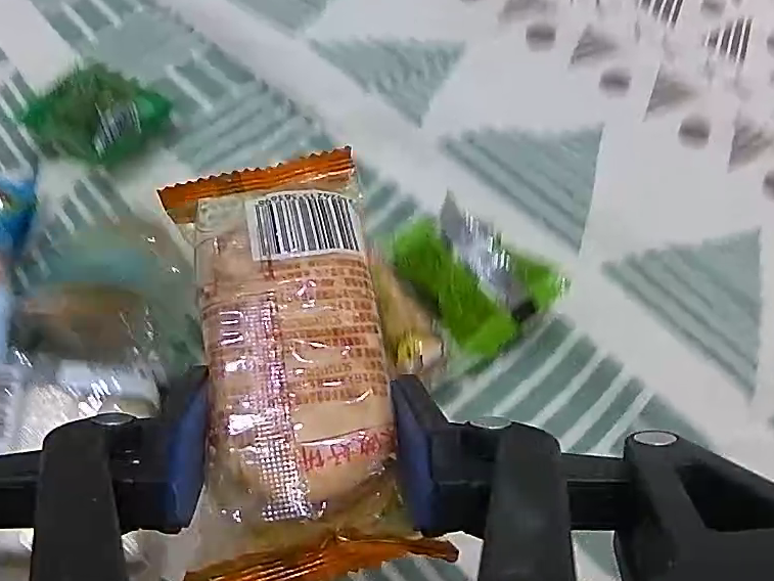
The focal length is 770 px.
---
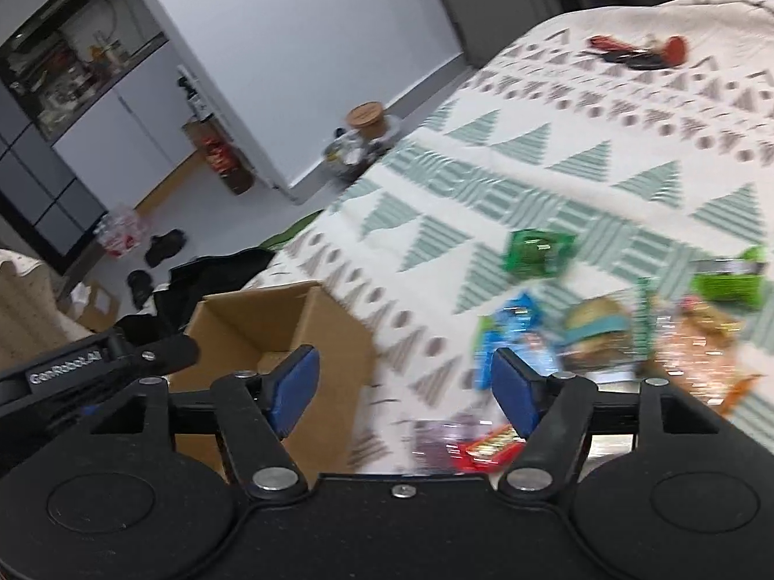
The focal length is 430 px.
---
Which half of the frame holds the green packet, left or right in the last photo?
Right.
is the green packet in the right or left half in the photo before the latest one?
Left.
